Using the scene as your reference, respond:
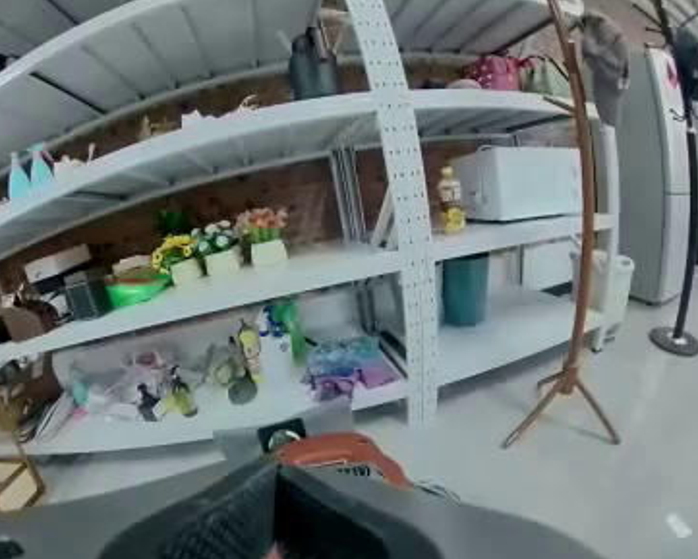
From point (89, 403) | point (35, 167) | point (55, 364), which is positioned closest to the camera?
point (35, 167)

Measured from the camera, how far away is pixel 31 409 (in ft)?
2.283

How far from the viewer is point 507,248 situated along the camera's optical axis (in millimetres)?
1705

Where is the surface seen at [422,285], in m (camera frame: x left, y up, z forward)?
(-0.214, -0.015, 0.868)

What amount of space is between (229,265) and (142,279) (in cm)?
31.9

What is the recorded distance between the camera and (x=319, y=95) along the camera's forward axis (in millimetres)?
727

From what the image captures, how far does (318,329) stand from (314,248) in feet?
1.481

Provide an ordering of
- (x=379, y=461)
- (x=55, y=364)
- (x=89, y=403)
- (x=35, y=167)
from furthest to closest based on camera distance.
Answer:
(x=55, y=364) > (x=89, y=403) > (x=35, y=167) > (x=379, y=461)

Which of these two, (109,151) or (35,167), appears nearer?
(35,167)

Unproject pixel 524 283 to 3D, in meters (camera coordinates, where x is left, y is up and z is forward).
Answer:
(-1.065, -0.003, 1.722)

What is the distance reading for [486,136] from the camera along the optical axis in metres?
1.478

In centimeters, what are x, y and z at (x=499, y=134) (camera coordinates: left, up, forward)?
(-81.6, 77.1, 148.8)

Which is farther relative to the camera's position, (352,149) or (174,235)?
(352,149)

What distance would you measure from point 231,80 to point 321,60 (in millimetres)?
674

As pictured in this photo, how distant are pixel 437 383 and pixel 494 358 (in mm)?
243

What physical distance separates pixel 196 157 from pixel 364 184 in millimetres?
799

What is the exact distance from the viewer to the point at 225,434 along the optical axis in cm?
46.7

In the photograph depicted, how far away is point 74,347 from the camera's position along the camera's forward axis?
114.3cm

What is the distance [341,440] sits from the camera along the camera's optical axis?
15.50 inches

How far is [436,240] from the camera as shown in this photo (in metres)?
0.899

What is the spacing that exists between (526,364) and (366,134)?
46.93 inches

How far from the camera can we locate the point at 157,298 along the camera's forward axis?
0.767 meters
